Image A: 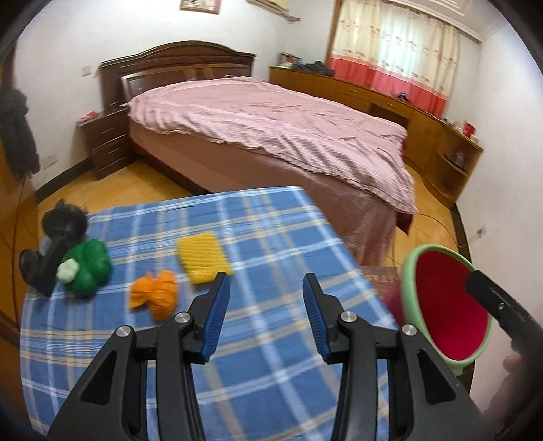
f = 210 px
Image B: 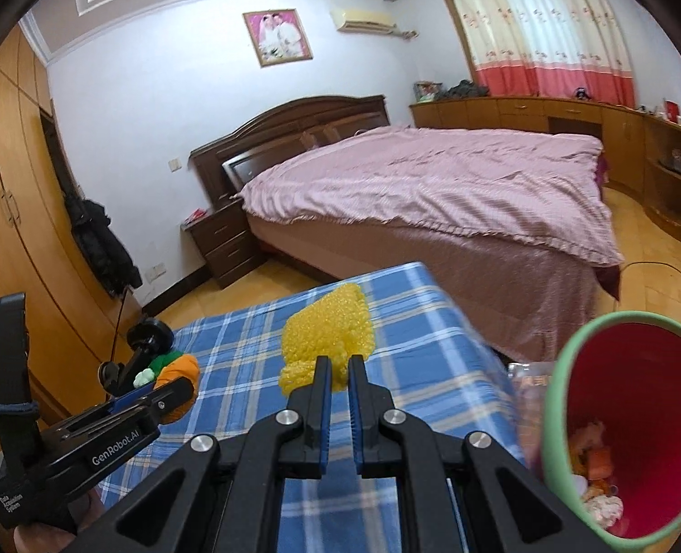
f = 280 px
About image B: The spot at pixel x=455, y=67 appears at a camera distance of 97.3 in.
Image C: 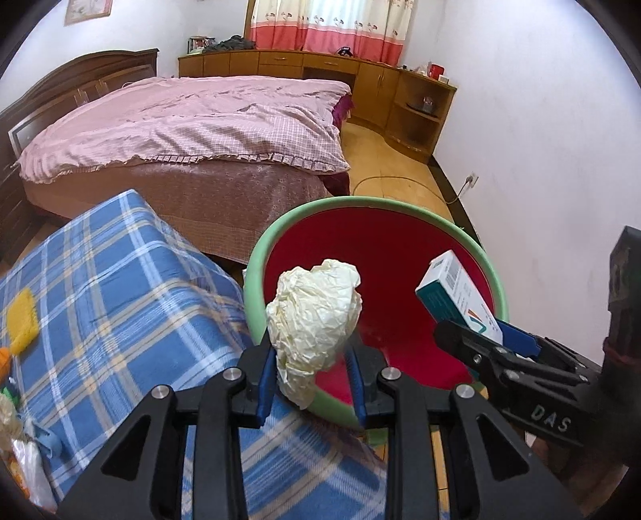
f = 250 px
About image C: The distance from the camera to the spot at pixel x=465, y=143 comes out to 51.7 in.
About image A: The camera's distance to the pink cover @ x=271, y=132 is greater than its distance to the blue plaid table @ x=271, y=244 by 20.4 in.
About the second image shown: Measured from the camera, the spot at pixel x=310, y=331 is 6.0 in away.
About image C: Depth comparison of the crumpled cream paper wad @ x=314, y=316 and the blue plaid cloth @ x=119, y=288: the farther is the blue plaid cloth.
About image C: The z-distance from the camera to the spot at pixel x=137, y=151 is 22.0 in.
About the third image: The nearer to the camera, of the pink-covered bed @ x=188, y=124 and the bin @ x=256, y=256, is the bin.
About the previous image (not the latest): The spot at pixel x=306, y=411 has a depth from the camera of 3.2 in.
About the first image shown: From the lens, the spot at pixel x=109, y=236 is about 10.7 in away.
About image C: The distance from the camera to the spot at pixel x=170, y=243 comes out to 10.1 in.
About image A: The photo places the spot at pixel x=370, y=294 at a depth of 10.0 in.
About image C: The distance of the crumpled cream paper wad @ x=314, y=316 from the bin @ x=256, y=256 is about 4.5 in.
